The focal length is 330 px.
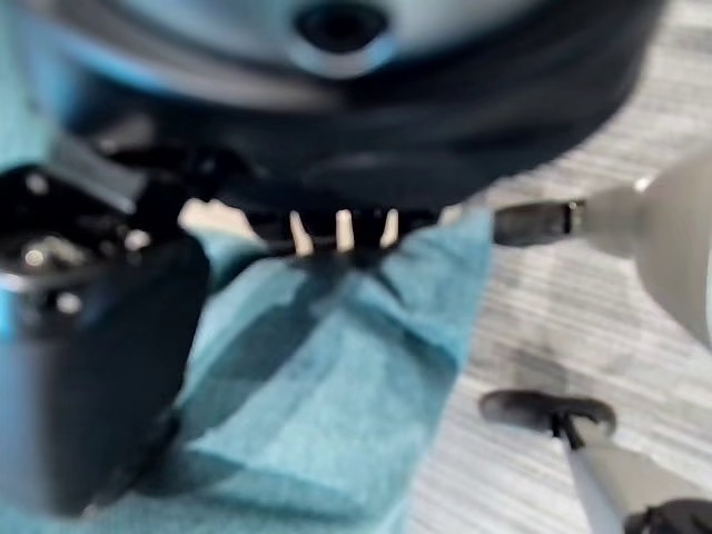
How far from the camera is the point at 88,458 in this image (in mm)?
64

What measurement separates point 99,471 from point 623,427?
708 mm

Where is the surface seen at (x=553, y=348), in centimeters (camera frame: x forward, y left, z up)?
(57.0, -33.6, -11.9)

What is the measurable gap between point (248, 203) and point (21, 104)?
0.10 metres

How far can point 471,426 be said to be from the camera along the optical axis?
2.065 feet

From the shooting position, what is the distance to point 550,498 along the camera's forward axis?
0.59 metres

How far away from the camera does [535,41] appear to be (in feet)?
0.13

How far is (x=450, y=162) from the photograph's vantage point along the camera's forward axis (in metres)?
0.06

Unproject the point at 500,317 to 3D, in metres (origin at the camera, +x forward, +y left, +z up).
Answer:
(0.594, -0.256, -0.069)

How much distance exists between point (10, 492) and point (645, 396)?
71.9 centimetres

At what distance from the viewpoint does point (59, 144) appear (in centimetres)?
4.7

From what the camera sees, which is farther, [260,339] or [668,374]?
[668,374]

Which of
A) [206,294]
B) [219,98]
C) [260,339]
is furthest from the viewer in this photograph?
[260,339]

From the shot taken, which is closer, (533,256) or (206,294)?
(206,294)

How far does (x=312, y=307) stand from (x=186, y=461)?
0.06 metres

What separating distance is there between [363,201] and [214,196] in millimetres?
32

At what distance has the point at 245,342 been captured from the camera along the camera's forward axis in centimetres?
10.8

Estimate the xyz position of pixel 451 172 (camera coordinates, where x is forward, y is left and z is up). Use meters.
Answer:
(0.065, -0.018, 0.020)

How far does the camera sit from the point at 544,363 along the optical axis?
1.889ft

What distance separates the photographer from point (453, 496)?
2.146 ft

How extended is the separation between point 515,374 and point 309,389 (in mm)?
583

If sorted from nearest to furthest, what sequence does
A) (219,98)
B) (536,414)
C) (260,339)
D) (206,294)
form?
1. (219,98)
2. (206,294)
3. (260,339)
4. (536,414)

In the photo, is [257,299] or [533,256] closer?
[257,299]
